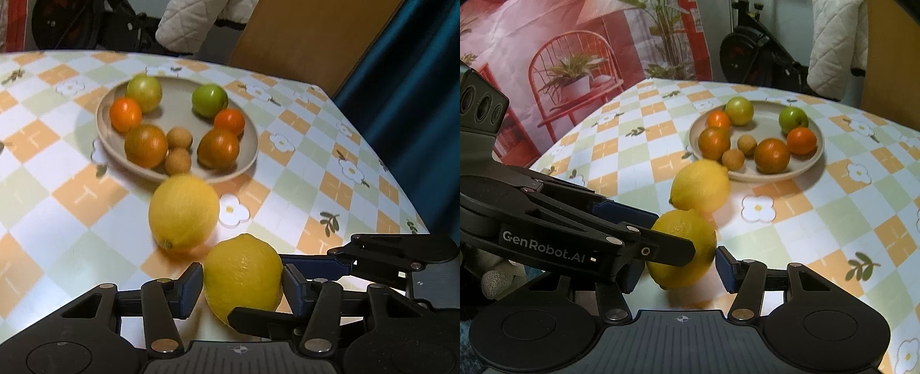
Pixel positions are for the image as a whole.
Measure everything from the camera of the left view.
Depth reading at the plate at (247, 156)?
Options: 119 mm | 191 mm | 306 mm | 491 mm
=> 306 mm
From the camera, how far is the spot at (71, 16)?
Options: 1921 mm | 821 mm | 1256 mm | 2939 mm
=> 821 mm
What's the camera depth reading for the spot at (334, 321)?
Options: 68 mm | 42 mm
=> 68 mm
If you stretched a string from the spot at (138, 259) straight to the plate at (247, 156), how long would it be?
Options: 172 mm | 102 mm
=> 172 mm
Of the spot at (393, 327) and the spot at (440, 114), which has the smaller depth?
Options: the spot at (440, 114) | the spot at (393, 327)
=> the spot at (393, 327)
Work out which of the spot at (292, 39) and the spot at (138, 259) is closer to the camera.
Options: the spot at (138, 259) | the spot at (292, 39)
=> the spot at (138, 259)
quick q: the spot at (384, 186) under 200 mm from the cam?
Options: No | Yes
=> No
